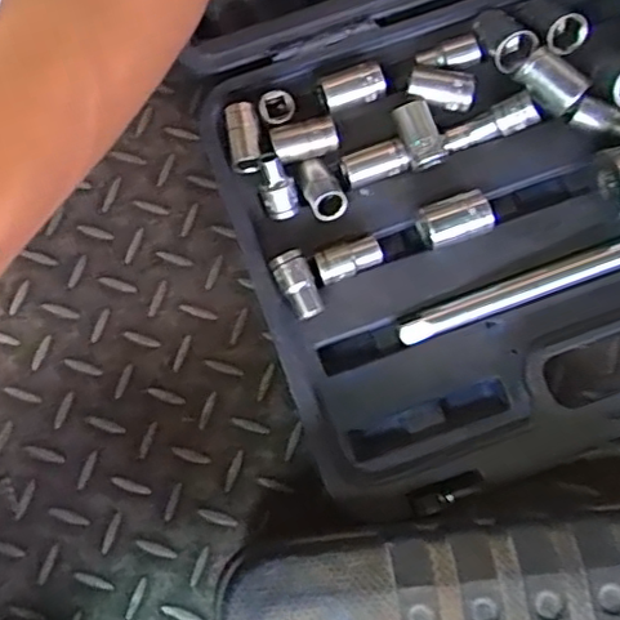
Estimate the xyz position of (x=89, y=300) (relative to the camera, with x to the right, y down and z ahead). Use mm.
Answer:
(-140, -6, 458)

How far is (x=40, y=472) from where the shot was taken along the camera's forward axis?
0.44 m

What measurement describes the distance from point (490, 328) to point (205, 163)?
0.669 ft

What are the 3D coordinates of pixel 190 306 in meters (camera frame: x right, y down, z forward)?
(-0.076, -0.003, 0.462)

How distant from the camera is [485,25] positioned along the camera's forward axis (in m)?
0.45

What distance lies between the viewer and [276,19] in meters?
0.45

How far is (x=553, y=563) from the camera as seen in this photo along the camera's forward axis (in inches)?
14.59

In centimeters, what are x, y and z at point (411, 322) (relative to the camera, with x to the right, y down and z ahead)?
(5.8, 0.6, 43.1)

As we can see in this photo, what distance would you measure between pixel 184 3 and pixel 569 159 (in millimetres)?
257

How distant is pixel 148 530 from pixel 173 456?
4.3 cm

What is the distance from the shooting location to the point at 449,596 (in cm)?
36.6

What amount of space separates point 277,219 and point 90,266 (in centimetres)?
12.5

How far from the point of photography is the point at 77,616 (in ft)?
1.40

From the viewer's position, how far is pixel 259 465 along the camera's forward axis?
0.45 m

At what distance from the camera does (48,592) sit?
0.43 metres

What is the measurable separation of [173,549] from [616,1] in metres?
0.43

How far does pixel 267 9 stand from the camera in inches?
18.18

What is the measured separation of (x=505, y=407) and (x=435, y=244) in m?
0.10
